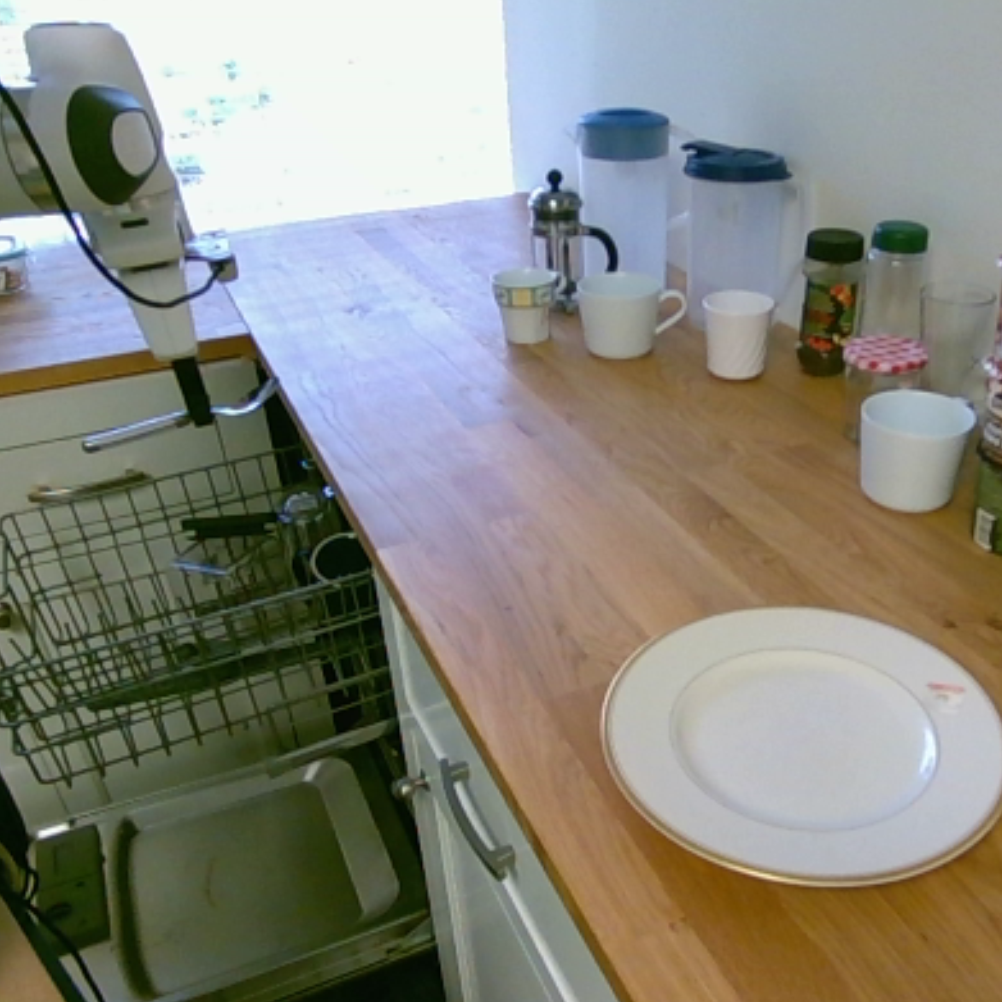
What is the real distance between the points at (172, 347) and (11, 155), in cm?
18.0
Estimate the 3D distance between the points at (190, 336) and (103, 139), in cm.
16.9
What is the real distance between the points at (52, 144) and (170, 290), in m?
0.139
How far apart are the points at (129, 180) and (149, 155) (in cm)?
4.1
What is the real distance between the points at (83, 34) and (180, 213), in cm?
14.6
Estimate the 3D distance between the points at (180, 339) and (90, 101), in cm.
19.2
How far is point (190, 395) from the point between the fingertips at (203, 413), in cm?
2.9
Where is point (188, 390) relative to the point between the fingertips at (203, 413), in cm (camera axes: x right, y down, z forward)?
-0.1, -1.8, -3.0
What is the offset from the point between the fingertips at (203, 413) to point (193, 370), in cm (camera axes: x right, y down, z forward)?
0.9, -3.6, -4.1
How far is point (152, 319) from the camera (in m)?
0.834
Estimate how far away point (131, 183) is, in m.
0.770
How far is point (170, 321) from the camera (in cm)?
84.0
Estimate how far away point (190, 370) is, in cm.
94.3
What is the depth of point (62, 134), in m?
0.718
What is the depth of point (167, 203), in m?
0.854
